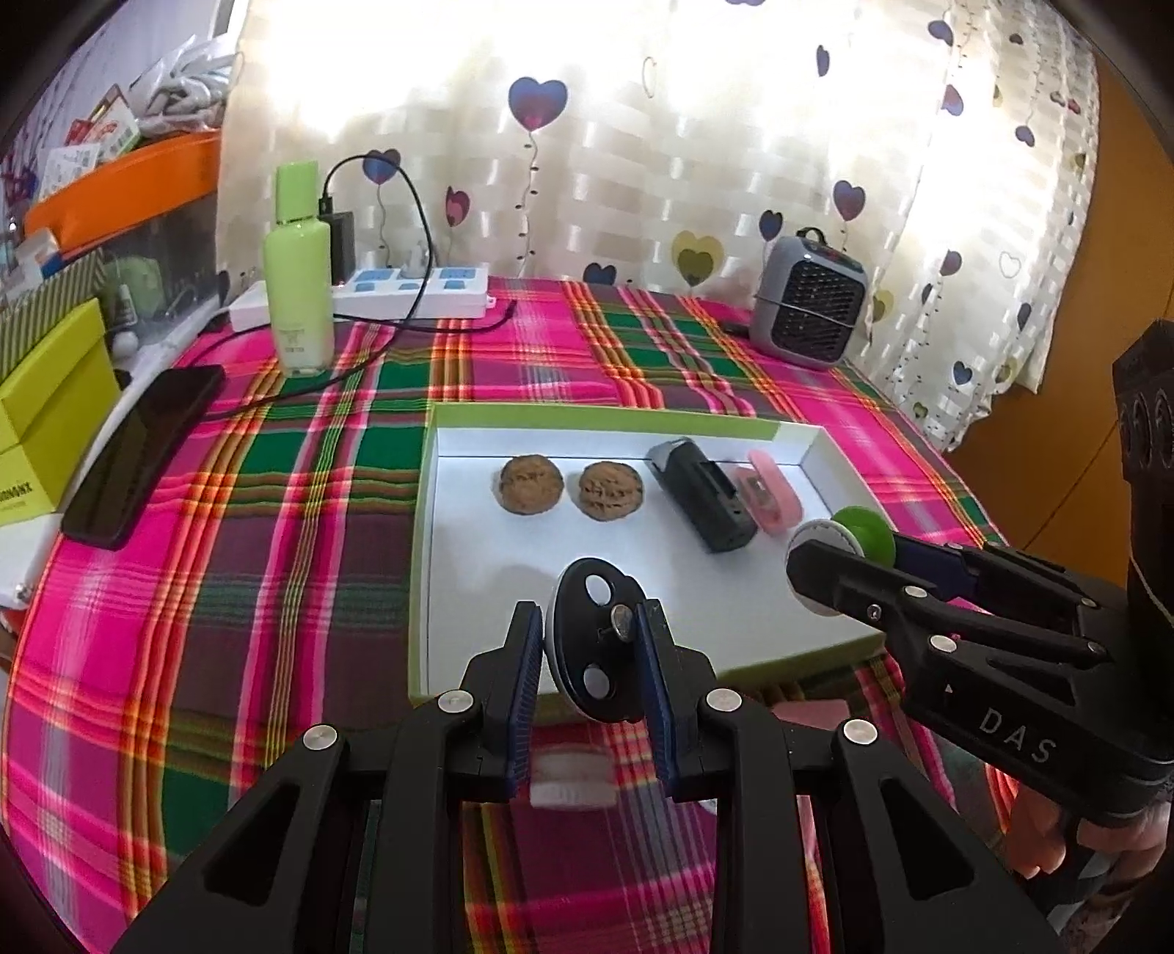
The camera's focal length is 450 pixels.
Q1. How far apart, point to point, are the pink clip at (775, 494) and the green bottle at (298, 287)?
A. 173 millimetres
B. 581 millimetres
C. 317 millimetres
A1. C

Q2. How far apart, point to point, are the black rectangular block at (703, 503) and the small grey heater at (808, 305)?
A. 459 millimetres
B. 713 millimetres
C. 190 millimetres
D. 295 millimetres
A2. D

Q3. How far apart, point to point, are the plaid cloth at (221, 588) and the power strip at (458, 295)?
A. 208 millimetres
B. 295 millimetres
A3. B

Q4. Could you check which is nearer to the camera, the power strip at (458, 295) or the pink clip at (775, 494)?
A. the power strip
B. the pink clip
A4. B

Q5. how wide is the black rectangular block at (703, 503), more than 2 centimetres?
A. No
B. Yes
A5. B

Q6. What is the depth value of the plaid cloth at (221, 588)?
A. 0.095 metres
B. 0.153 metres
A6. B

